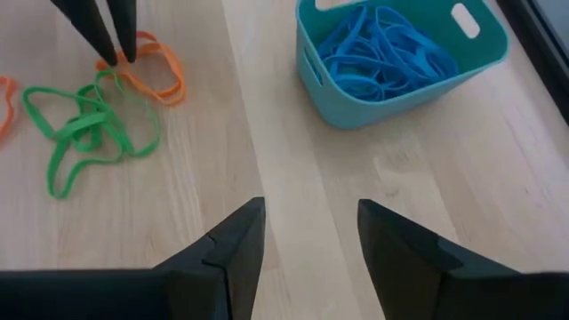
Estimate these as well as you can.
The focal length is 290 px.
how much further forward from the fingertips to the teal basket at <348, 112>
A) 10.5 cm B) 19.6 cm
A
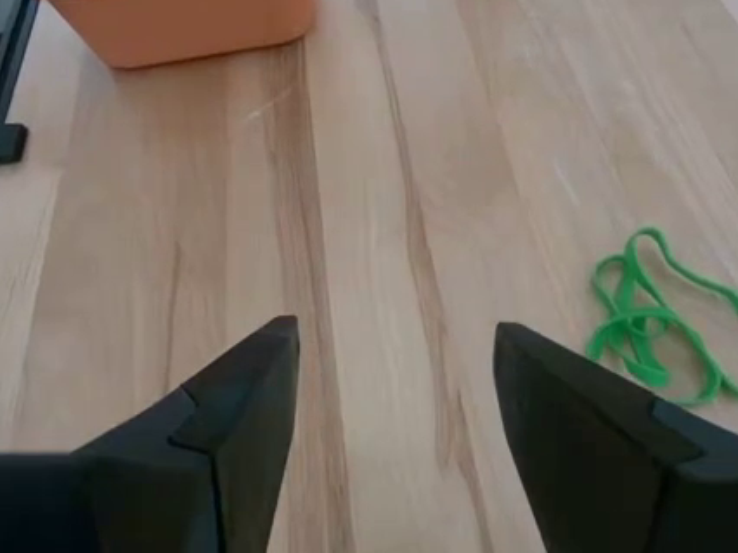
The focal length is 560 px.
how much further forward from the fingertips to the orange basket at <148, 23>
A) 6.7 cm B) 3.6 cm C) 12.4 cm D) 23.0 cm
D
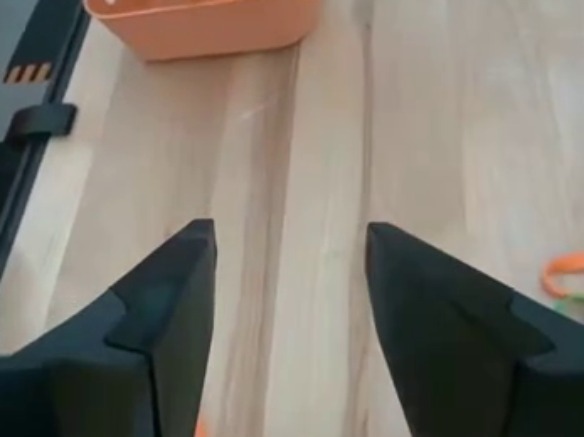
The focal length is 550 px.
how much further forward from the fingertips to the orange basket at <209, 26>
A) 36.9 cm B) 78.4 cm C) 25.3 cm D) 53.8 cm
C
